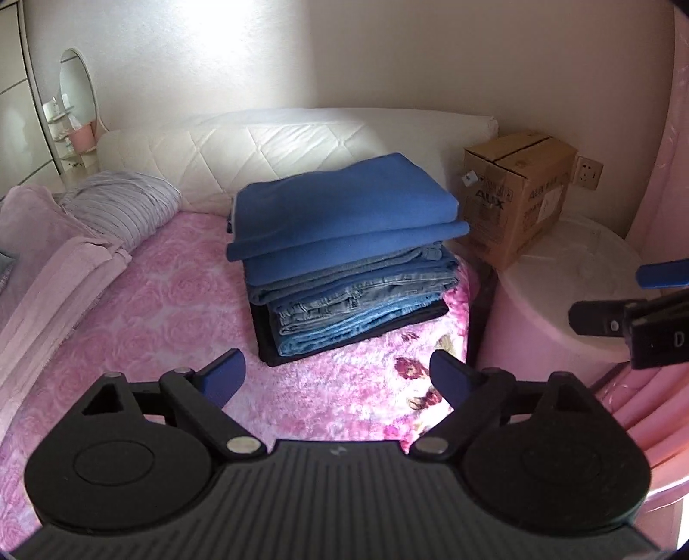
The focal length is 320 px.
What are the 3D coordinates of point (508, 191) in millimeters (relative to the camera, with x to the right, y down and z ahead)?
(288, -163, 496)

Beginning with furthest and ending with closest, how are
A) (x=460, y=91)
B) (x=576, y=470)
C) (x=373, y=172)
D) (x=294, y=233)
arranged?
1. (x=460, y=91)
2. (x=373, y=172)
3. (x=294, y=233)
4. (x=576, y=470)

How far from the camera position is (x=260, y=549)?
36 millimetres

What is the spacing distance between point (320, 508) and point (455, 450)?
32 mm

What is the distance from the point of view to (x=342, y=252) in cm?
42.1

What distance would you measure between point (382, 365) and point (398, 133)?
476 mm

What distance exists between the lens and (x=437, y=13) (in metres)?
0.516

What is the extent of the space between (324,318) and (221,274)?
0.330m

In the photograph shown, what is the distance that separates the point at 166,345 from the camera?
22.64 inches

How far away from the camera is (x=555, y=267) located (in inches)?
23.84

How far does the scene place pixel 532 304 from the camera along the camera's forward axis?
21.29 inches

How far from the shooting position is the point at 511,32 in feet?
1.622

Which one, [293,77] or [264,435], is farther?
[293,77]

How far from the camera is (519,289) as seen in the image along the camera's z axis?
57.1 centimetres

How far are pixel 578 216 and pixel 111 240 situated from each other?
1.224 meters

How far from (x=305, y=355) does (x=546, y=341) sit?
451 millimetres

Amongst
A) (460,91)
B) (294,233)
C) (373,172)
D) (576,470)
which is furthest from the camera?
(460,91)

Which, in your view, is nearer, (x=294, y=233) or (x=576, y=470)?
(x=576, y=470)

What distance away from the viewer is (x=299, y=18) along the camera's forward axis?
1.951 feet

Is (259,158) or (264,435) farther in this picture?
(259,158)

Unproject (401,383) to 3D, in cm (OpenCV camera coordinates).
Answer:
(9.1, 15.0, 48.3)

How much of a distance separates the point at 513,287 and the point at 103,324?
0.914 metres

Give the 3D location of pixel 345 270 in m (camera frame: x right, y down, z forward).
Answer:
(0.003, -0.022, 0.452)
